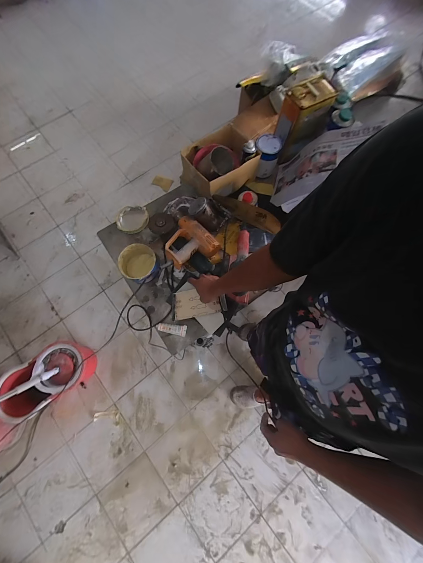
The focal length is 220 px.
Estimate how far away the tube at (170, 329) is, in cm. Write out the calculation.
Edges: (157, 325), (186, 331)
True size ≈ 10.4 cm
Size in the image = sqrt((186 - 157)^2 + (331 - 325)^2) = 30 px
Distance from the camera = focal length * true size / size in the image = 220 * 10.4 / 30 = 76.3 cm
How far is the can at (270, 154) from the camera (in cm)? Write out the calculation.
Edges: (267, 134), (266, 178)
True size ≈ 17.6 cm
Size in the image = sqrt((267 - 266)^2 + (178 - 134)^2) = 44 px
Distance from the camera = focal length * true size / size in the image = 220 * 17.6 / 44 = 88.0 cm
